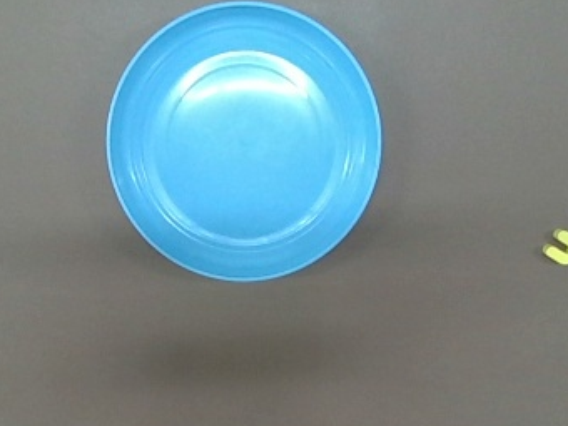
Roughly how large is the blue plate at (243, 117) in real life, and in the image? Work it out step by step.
True size: about 19.7 cm
Opposite edges: (243, 2), (243, 279)
Size in pixels = 279 - 2 = 277 px
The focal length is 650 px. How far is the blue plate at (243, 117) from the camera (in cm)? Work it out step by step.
Depth = focal length * true size / size in pixels = 650 * 19.7 / 277 = 46.2 cm
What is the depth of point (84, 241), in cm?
51.2
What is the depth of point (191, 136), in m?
0.484
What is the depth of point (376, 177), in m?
0.469
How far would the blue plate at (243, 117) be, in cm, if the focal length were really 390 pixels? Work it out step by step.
Depth = focal length * true size / size in pixels = 390 * 19.7 / 277 = 27.7 cm
